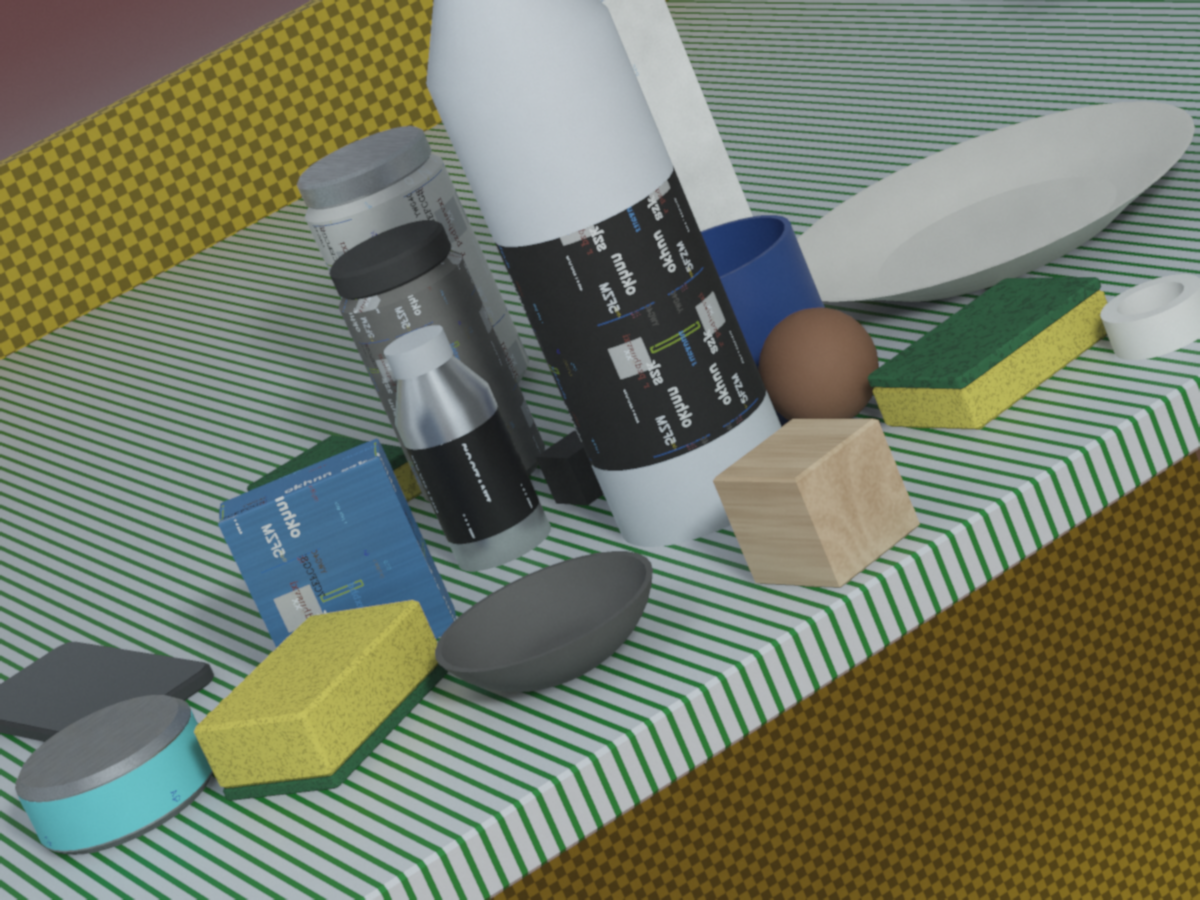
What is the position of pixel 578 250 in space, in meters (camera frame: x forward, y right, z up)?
(1.590, -0.009, 0.088)

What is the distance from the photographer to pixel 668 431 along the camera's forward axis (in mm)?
1618

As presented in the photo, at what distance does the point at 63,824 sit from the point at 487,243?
29.90 inches

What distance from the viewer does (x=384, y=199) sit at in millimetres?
1897

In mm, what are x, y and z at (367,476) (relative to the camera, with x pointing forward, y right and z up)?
(1622, -105, -12)

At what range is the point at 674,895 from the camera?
2775mm

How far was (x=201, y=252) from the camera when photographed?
2.534 m

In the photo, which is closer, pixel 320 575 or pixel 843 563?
pixel 843 563

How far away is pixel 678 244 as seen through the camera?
1606 mm

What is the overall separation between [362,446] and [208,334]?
0.692 metres

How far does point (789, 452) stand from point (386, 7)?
1.121 meters

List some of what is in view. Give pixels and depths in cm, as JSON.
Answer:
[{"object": "ball", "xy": [818, 365], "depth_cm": 166.6}]

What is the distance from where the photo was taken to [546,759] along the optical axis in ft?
4.832

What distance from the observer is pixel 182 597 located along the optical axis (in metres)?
1.850

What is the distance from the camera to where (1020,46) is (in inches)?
85.82

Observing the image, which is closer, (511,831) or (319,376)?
(511,831)

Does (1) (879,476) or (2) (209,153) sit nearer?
(1) (879,476)

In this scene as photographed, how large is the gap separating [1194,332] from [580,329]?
276 millimetres
